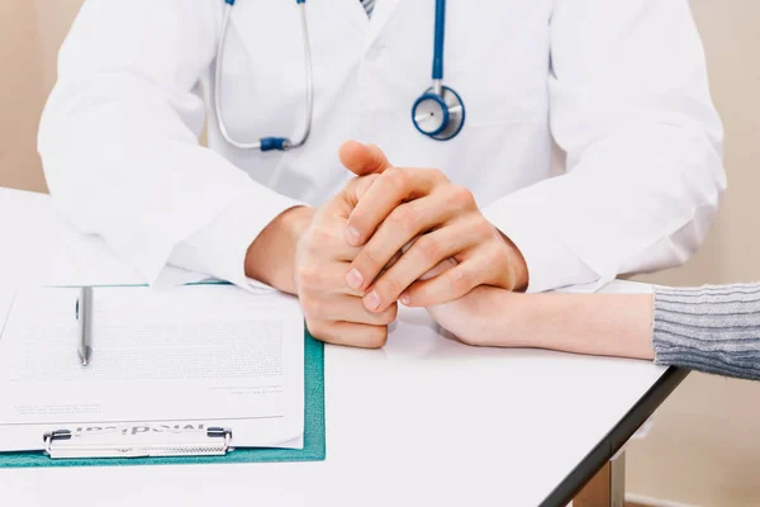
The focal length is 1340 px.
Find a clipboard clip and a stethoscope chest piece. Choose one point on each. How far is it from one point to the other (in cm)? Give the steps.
Clipboard clip: at (137, 448), depth ≈ 81.5 cm
Stethoscope chest piece: at (438, 113), depth ≈ 123.1 cm
Gap in the image plane ≈ 31.9 cm
Depth gap = 123.1 - 81.5 = 41.6 cm
Straight-line distance = sqrt(gap in the image plane^2 + depth gap^2) = sqrt(31.9^2 + 41.6^2) = 52.4 cm
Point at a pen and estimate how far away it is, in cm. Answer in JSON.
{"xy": [84, 323], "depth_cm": 93.2}
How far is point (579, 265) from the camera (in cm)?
102.3
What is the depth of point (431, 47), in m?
1.234
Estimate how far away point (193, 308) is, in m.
0.987
